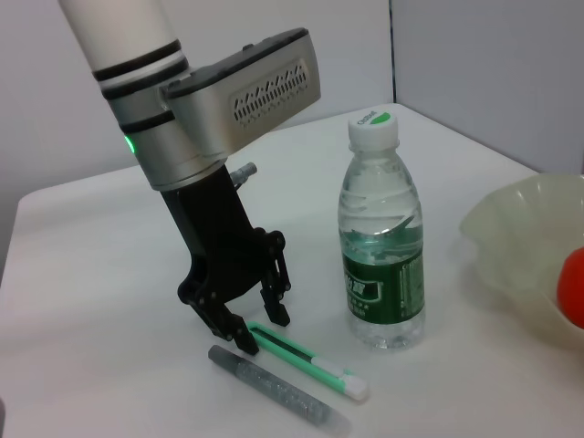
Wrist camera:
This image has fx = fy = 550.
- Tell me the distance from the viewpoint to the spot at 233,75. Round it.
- I'd say 29cm.
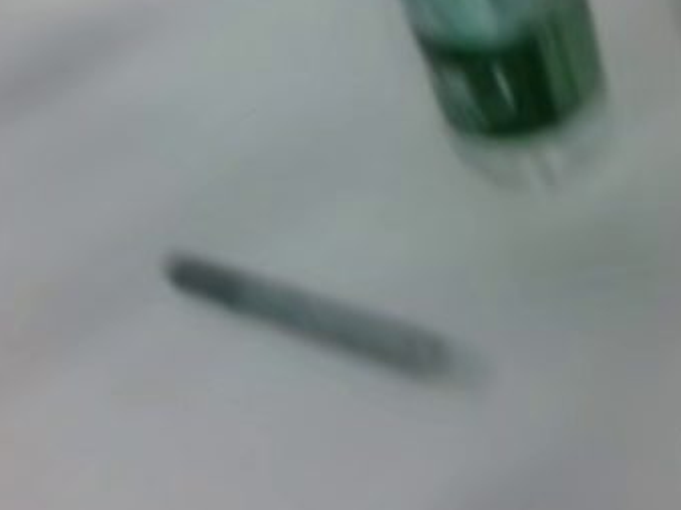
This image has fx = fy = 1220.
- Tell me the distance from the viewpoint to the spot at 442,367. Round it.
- I'd say 40cm.
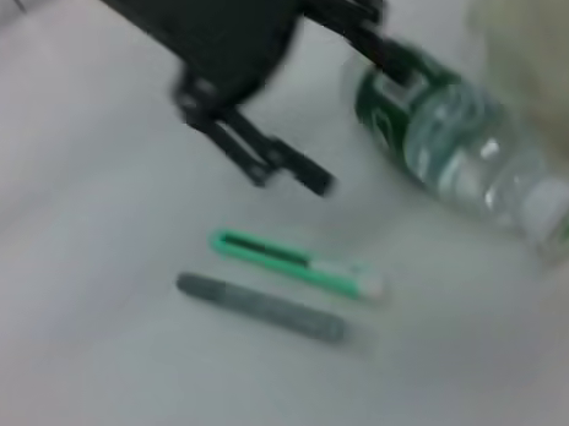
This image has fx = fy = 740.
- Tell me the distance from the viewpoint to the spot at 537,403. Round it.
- I'd say 33cm.
